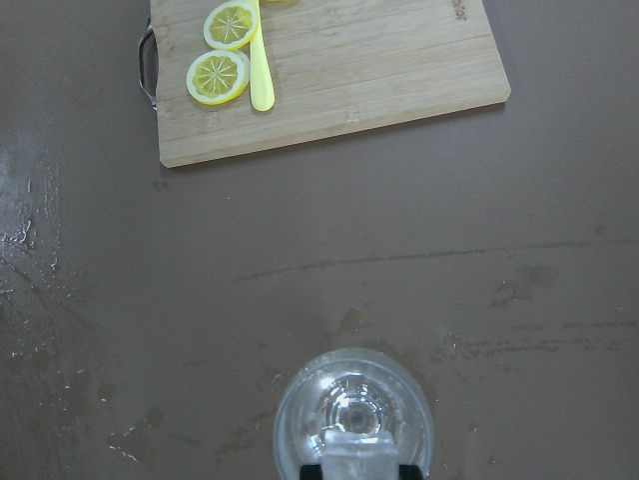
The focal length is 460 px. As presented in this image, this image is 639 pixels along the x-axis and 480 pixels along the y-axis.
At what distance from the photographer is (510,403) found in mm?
357

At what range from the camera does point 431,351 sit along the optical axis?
0.375 meters

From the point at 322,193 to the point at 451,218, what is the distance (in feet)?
0.383

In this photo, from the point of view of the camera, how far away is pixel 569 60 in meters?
0.434

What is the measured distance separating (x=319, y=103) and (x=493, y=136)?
0.163 metres

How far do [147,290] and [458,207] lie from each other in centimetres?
28.7

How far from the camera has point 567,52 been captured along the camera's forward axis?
0.436m

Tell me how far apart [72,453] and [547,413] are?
0.384 m

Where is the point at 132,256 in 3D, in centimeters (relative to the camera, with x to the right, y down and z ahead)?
(-17.4, 1.7, 42.7)

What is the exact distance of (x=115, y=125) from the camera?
469 millimetres

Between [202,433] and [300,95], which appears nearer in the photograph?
[202,433]

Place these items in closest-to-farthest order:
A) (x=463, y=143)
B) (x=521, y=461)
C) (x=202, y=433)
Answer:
(x=521, y=461), (x=202, y=433), (x=463, y=143)

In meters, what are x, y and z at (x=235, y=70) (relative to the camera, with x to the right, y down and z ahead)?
(-0.082, -0.160, 0.441)

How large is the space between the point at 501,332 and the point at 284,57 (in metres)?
0.320

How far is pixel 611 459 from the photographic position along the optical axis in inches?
13.35

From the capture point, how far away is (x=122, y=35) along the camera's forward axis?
50.1 centimetres

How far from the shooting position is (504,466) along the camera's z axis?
0.346 meters

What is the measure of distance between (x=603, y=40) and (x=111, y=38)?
501mm

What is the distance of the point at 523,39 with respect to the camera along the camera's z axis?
1.461ft

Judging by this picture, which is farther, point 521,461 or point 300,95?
point 300,95

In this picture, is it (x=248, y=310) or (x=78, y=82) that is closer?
(x=248, y=310)

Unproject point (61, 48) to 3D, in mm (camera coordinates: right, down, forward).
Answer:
(-285, -208, 505)

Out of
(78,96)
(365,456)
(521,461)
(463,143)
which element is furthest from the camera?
(78,96)
